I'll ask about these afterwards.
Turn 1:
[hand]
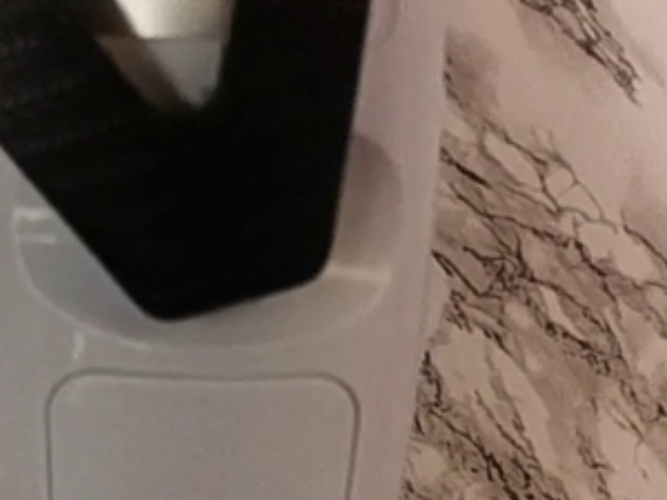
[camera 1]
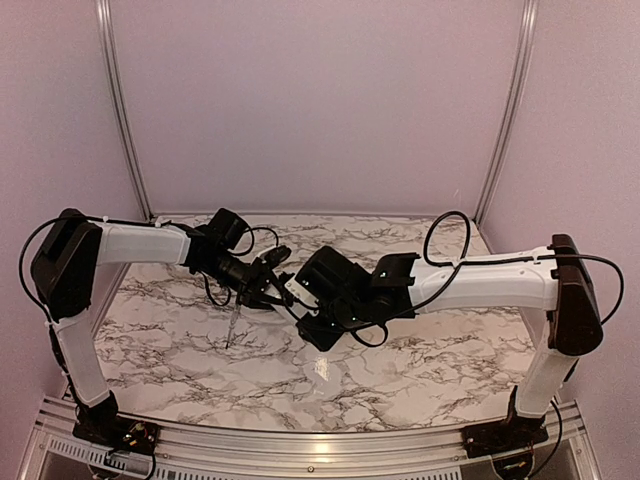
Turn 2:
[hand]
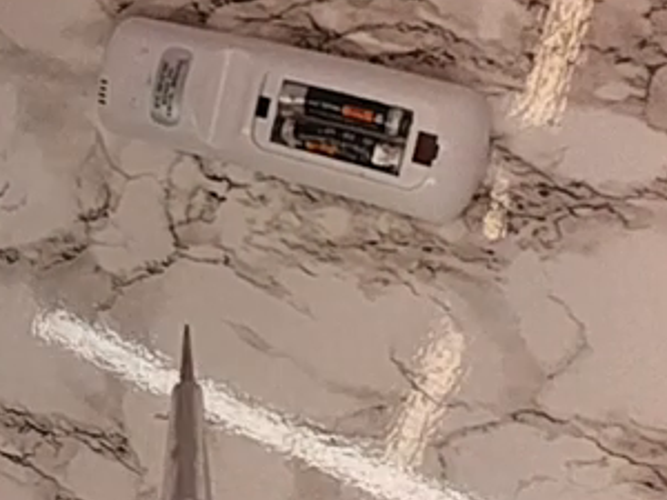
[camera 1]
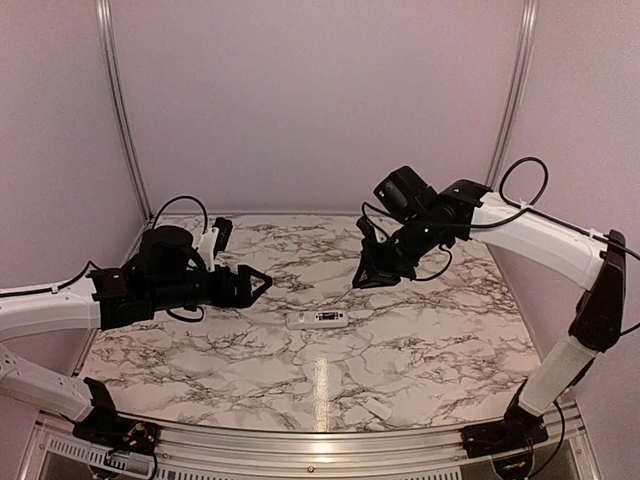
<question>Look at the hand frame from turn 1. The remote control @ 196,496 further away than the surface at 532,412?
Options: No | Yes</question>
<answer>No</answer>
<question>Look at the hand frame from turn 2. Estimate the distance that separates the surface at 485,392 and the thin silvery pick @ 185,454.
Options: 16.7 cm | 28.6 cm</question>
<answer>16.7 cm</answer>
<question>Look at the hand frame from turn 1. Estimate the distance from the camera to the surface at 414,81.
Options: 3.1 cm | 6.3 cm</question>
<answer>6.3 cm</answer>
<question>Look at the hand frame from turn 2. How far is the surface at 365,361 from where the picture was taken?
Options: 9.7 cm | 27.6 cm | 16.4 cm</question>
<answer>27.6 cm</answer>
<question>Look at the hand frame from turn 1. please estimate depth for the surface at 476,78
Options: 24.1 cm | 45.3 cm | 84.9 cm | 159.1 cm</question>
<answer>24.1 cm</answer>
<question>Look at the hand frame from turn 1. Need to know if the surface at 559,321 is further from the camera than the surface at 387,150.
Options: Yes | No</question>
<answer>Yes</answer>
